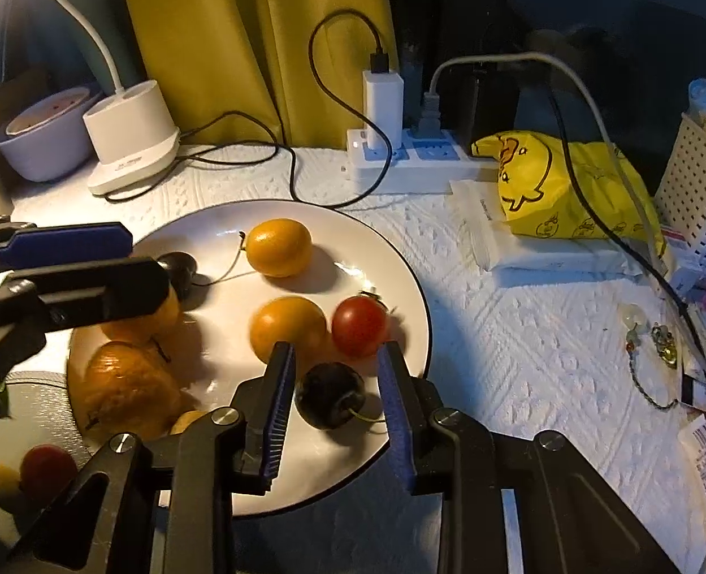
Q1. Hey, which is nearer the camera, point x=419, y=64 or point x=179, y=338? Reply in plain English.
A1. Comparing point x=419, y=64 with point x=179, y=338, the nearer to the camera is point x=179, y=338.

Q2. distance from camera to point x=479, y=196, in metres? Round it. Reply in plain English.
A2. From the look of it, point x=479, y=196 is 0.23 m from the camera.

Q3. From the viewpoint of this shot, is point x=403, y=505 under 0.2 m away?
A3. yes

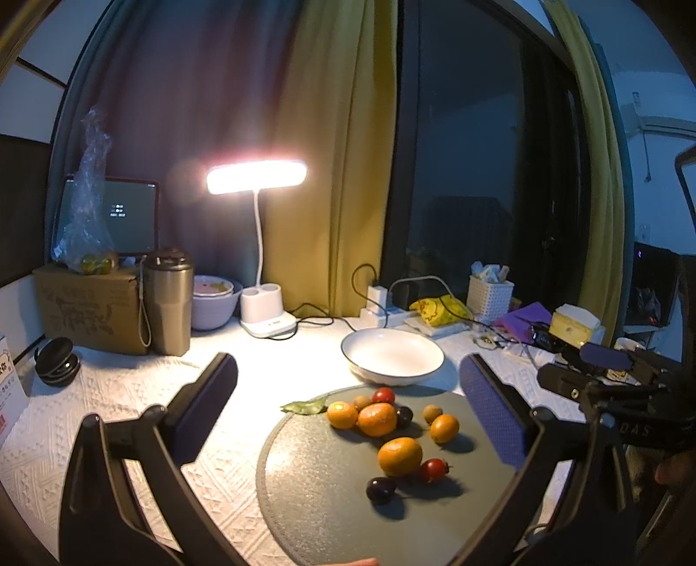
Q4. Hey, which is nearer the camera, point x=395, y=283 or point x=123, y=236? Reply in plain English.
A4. Comparing point x=395, y=283 with point x=123, y=236, the nearer to the camera is point x=123, y=236.

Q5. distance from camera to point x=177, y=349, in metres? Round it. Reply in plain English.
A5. From the look of it, point x=177, y=349 is 0.35 m from the camera.

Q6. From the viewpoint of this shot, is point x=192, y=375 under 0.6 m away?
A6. yes

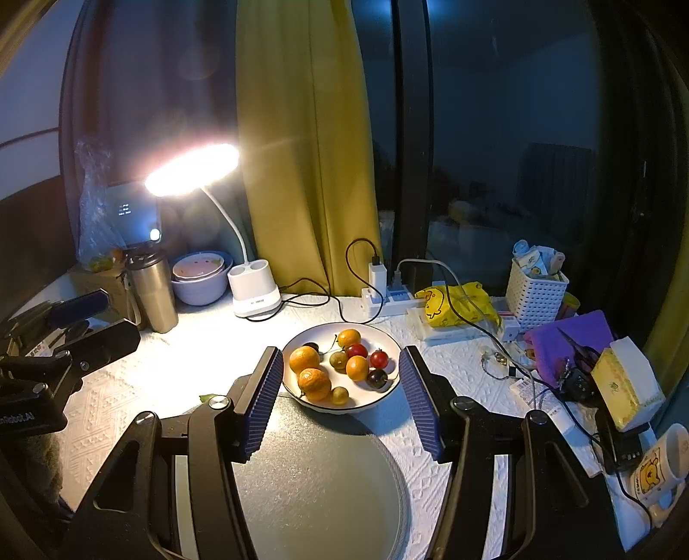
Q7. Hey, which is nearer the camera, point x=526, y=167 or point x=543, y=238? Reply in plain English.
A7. Comparing point x=526, y=167 with point x=543, y=238, the nearer to the camera is point x=526, y=167.

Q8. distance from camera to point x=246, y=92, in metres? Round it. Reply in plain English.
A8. From the look of it, point x=246, y=92 is 0.34 m from the camera.

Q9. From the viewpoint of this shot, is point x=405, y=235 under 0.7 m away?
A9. yes

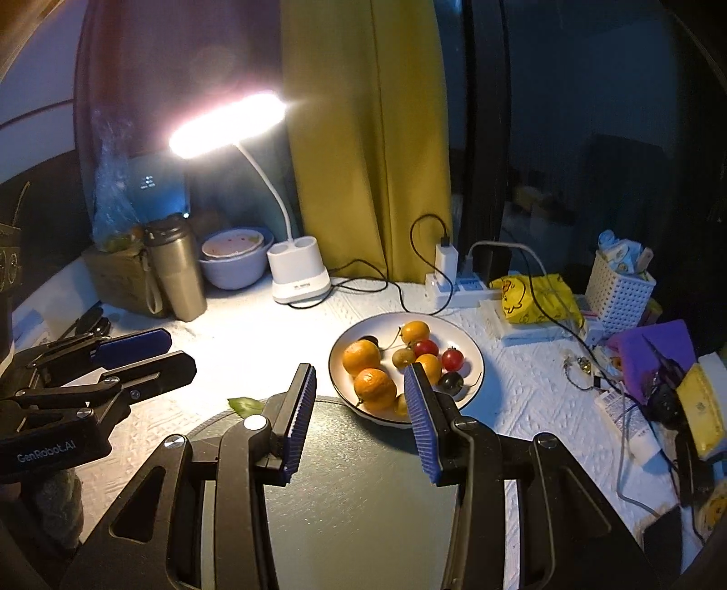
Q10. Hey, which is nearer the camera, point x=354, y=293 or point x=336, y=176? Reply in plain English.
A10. Comparing point x=354, y=293 with point x=336, y=176, the nearer to the camera is point x=336, y=176.

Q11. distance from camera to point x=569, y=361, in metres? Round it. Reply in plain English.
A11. From the look of it, point x=569, y=361 is 0.30 m from the camera.

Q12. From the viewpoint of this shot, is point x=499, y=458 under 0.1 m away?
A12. yes

